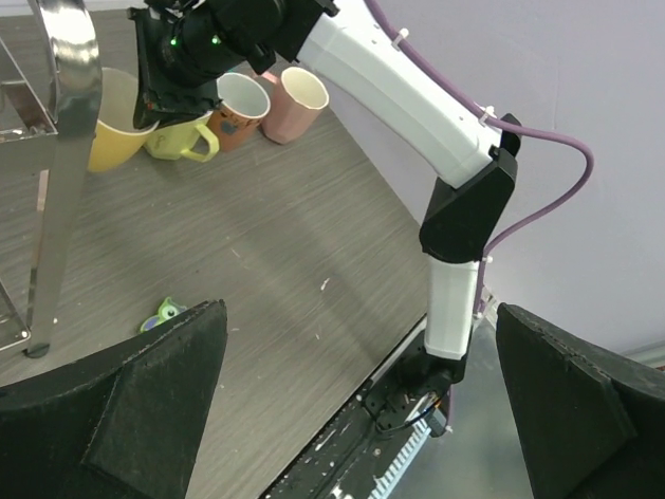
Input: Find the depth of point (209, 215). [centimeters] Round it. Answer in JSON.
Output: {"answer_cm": 68}
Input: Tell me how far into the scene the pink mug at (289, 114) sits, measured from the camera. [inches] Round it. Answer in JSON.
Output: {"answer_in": 29}
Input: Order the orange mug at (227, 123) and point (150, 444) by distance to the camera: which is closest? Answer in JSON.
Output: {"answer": "point (150, 444)"}
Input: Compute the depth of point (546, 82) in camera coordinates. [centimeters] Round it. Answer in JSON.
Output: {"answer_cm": 70}
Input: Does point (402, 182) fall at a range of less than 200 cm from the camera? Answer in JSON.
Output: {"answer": true}
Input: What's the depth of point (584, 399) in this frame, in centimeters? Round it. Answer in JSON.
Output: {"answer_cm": 8}
